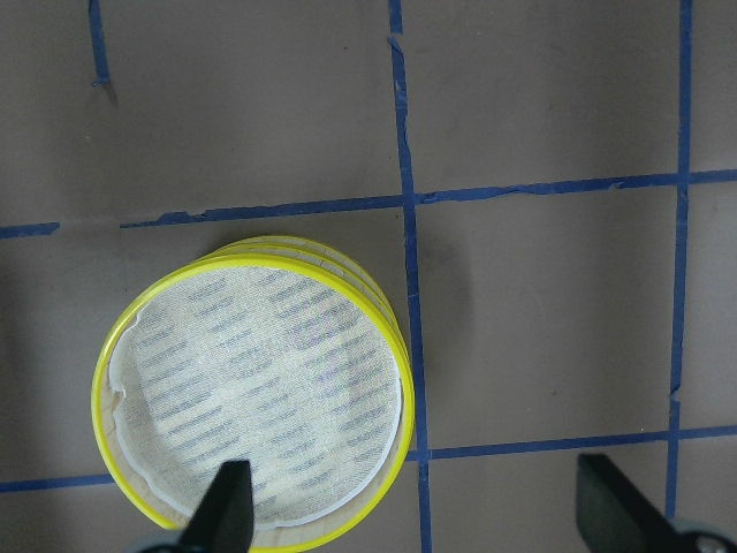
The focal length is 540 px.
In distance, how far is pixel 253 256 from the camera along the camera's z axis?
0.348 meters

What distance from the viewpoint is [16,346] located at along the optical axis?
48.0 cm

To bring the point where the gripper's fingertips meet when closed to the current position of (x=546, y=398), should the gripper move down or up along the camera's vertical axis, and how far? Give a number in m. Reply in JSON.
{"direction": "down", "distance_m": 0.054}

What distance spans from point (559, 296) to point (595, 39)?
216 millimetres

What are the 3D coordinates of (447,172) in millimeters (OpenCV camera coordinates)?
(65, -88, 454)

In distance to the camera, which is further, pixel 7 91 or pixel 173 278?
pixel 7 91

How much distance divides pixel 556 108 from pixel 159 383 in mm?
382

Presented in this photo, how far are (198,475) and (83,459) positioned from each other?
0.168 m

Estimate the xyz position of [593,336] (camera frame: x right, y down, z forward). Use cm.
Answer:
(20.1, 5.4, 48.3)

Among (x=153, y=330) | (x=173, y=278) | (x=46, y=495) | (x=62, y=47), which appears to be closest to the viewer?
(x=173, y=278)

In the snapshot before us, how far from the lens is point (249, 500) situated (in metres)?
0.144

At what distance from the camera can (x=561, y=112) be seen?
0.447 m

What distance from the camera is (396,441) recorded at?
15.59 inches

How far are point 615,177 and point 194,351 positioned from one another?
0.371 meters

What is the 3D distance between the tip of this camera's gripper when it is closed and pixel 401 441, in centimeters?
24.0

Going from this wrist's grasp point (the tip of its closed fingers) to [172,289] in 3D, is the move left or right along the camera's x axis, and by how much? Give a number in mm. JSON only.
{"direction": "left", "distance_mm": 146}

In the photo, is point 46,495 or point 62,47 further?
point 46,495

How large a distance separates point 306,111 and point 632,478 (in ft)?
1.484

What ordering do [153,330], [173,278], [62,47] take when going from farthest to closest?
[62,47], [153,330], [173,278]

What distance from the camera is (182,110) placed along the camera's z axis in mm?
443

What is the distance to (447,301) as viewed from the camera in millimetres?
475

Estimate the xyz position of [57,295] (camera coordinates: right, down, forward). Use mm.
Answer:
(-277, 17, 471)

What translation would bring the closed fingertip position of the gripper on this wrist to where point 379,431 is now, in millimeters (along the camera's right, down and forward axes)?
(-5, 59, 242)

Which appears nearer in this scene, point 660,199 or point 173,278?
point 173,278

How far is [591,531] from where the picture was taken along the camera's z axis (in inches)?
5.39

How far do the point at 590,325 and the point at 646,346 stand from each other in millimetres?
57

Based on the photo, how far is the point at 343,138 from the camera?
0.449 m
